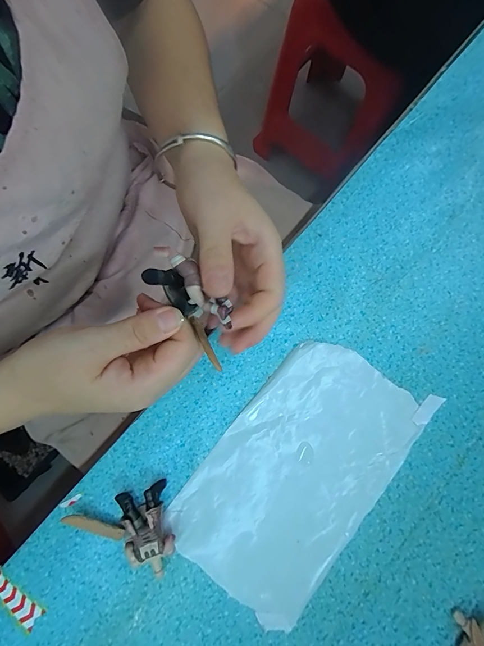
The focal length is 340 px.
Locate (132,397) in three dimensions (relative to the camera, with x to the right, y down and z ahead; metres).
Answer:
(-0.062, 0.042, 0.191)

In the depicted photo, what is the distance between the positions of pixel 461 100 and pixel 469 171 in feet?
0.24

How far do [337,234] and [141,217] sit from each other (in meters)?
0.20

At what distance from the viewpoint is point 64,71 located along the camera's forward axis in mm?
199

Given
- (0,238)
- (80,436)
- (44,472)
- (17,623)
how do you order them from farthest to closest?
(44,472) > (80,436) > (17,623) > (0,238)

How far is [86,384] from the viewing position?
0.18m

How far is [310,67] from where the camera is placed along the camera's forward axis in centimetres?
110.4

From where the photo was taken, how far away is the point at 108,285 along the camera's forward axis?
1.092 ft

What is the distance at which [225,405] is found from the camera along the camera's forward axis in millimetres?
271

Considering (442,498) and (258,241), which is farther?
(442,498)

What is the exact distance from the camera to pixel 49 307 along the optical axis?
0.29m

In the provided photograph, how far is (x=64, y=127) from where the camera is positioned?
0.670 ft

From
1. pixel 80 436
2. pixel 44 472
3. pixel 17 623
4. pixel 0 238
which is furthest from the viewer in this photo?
pixel 44 472

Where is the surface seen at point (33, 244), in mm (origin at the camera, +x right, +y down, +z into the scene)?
(-142, -54, 230)

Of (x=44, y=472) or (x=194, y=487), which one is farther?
(x=44, y=472)

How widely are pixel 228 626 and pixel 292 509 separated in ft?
0.30

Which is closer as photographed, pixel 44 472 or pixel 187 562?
pixel 187 562

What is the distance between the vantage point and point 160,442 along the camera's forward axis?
266mm

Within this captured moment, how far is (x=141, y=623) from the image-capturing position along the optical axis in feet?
0.79

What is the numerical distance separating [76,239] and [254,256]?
15.9 cm

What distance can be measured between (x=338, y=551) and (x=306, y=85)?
1.33 m

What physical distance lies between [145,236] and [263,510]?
273 mm

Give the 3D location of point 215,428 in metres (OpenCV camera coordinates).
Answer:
(-0.021, 0.084, 0.268)
